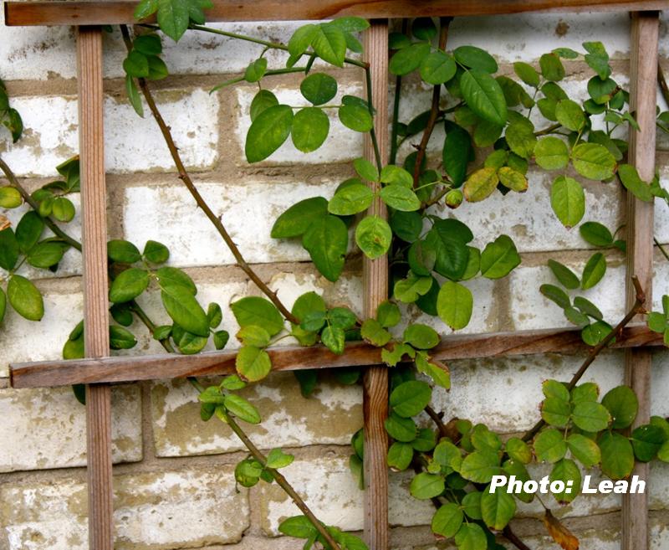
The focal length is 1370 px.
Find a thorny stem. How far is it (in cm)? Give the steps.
Position in the image: (199, 198)
Opposite edges: (121, 25), (292, 321)
Apparent size = sqrt((292 - 121)^2 + (321 - 25)^2) = 342 px
Physical size ≈ 27.7 cm
Distance = focal length * physical size / apparent size = 1370 * 27.7 / 342 = 111.0 cm
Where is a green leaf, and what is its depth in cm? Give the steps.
Position in the image: (327, 245)
Opposite edges: (324, 216), (331, 280)
Apparent size = sqrt((331 - 324)^2 + (280 - 216)^2) = 64 px
Physical size ≈ 5.3 cm
Distance = focal length * physical size / apparent size = 1370 * 5.3 / 64 = 113.5 cm
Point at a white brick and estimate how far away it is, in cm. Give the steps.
Position in the image: (236, 214)
Opposite edges: (125, 223), (349, 238)
Apparent size = sqrt((349 - 125)^2 + (238 - 223)^2) = 225 px
Physical size ≈ 18.7 cm
Distance = focal length * physical size / apparent size = 1370 * 18.7 / 225 = 113.9 cm
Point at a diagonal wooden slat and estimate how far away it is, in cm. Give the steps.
Position in the image: (306, 356)
Opposite edges: (10, 381), (657, 336)
Apparent size = sqrt((657 - 10)^2 + (381 - 336)^2) = 649 px
Physical size ≈ 53.1 cm
Distance = focal length * physical size / apparent size = 1370 * 53.1 / 649 = 112.1 cm
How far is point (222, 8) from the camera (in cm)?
109.1
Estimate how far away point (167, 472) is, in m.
1.16
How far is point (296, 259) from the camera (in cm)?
115.9
